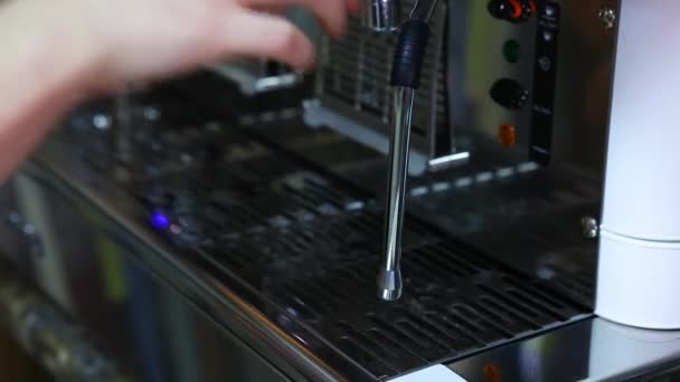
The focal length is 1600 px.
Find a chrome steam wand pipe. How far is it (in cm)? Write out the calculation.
Position in the image: (396, 196)
Edge pixels: (389, 301), (403, 88)
Size in the image = √((403 - 389)² + (301 - 88)²) = 213 px
True size ≈ 13.0 cm
Distance from the camera = focal length × true size / size in the image = 1600 × 13.0 / 213 = 97.7 cm
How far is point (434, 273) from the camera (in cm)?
106.5
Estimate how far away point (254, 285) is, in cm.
104.5
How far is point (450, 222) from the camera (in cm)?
112.2
